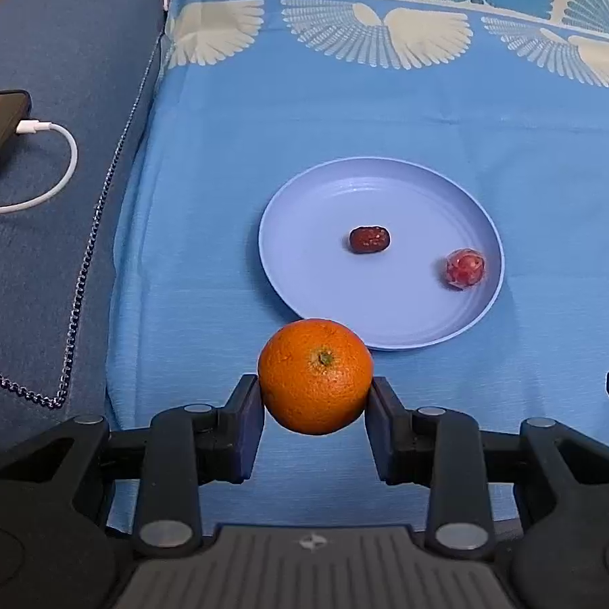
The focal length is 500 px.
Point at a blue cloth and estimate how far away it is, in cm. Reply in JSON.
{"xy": [399, 112], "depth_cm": 55.6}
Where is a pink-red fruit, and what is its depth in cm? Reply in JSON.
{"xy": [466, 269], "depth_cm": 39.1}
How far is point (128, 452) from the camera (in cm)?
9.4
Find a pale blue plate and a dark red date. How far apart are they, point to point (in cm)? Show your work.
Pale blue plate: pixel (306, 193), depth ≈ 45.1 cm
Dark red date: pixel (370, 238), depth ≈ 41.5 cm
Difference across the image ≈ 6.8 cm
Depth difference = 45.1 − 41.5 = 3.6 cm
Straight-line distance = √(difference across the image² + depth difference²) = √(6.8² + 3.6²) = 7.7 cm
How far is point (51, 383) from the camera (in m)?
0.27
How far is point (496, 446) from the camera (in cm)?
9.6
